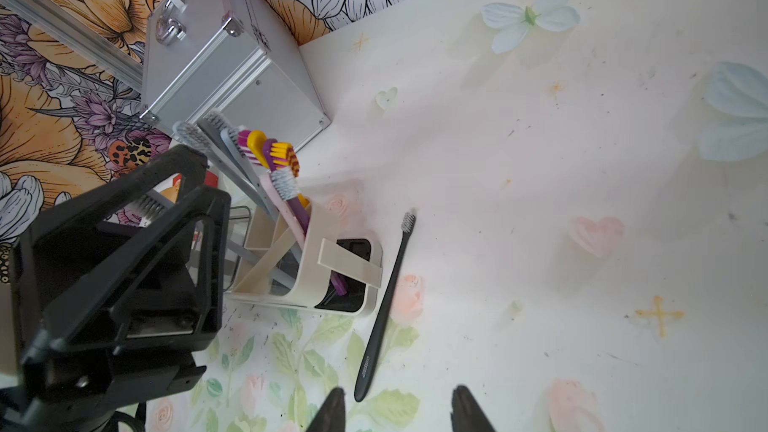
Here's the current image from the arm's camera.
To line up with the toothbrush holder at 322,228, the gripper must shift left.
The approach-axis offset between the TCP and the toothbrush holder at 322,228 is 6 in.
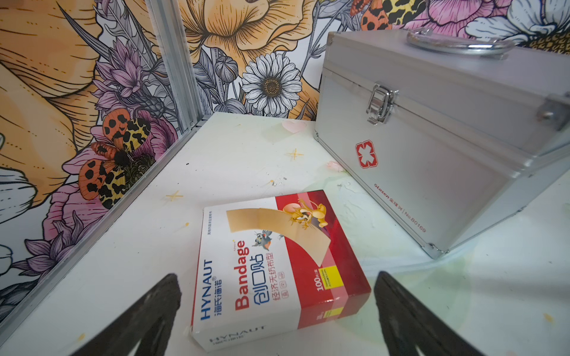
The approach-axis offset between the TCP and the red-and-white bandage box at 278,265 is 2 in.
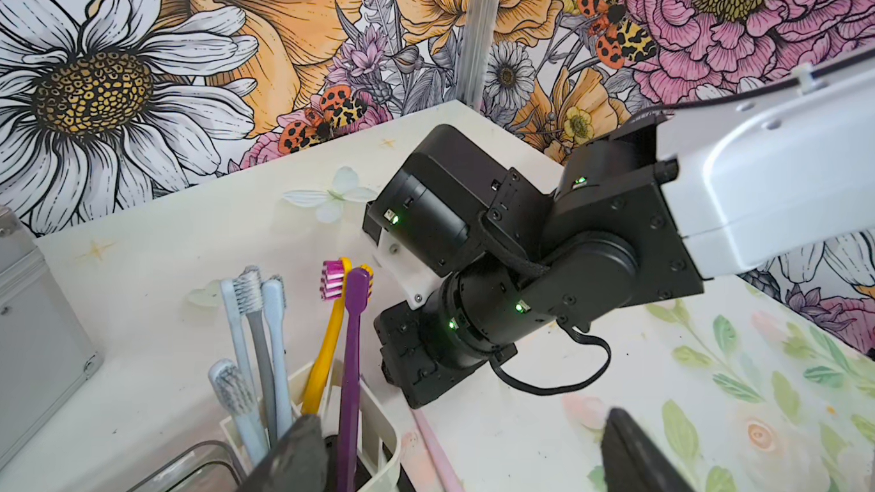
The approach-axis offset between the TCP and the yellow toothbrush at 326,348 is 5 in.
